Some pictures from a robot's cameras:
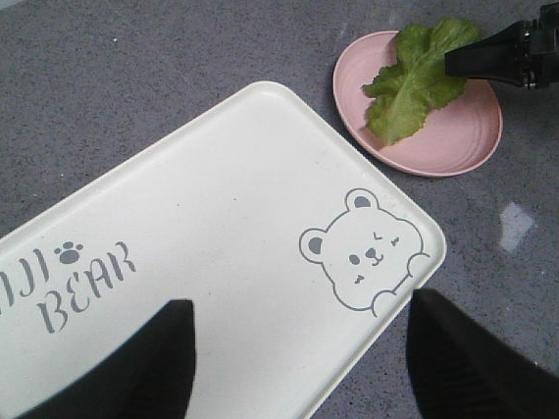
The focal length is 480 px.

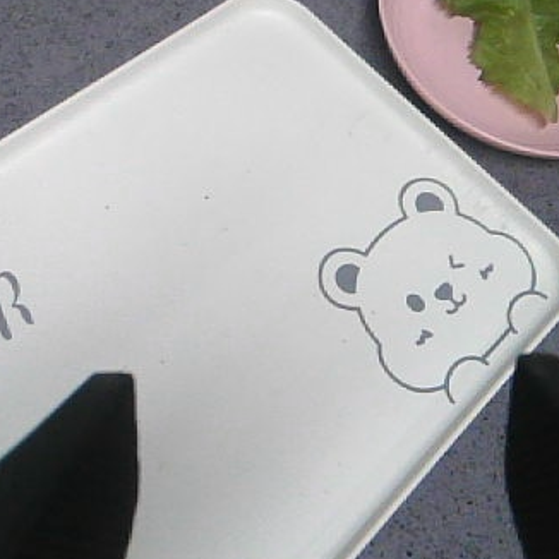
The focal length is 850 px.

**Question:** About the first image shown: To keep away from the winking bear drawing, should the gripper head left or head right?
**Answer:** Left

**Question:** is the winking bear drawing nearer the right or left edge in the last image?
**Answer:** Right

